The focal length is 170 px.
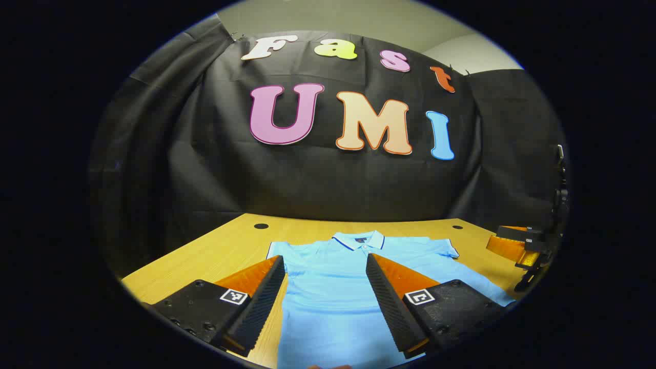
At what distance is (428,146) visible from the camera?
2.027ft

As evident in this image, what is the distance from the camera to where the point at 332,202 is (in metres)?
0.64

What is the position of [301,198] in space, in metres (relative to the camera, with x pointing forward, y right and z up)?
(0.634, -0.105, -0.041)

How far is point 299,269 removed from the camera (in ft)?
1.00

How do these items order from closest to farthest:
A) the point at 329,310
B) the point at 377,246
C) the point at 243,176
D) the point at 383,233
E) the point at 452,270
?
the point at 329,310 < the point at 452,270 < the point at 377,246 < the point at 383,233 < the point at 243,176

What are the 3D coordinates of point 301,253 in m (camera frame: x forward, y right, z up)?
(0.377, -0.067, -0.185)

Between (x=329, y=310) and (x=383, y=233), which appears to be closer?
(x=329, y=310)

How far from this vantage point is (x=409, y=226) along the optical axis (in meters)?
0.58

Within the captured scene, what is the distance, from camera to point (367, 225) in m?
0.61

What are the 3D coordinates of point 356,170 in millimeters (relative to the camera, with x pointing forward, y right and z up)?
(624, 111, 79)

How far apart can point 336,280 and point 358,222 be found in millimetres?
386

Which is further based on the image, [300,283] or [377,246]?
[377,246]

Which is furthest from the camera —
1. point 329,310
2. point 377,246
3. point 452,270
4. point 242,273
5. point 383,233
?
point 383,233

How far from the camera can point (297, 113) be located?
596 mm

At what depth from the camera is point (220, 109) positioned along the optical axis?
0.58 m

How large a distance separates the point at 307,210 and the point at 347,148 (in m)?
0.32

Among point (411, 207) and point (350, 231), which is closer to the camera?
point (350, 231)

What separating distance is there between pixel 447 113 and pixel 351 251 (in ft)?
2.89

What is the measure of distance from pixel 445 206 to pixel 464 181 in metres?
0.19

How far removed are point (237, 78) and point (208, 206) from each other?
76.6cm

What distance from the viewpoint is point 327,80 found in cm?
60.1

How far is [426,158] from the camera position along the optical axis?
0.62 m

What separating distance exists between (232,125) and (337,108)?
467mm
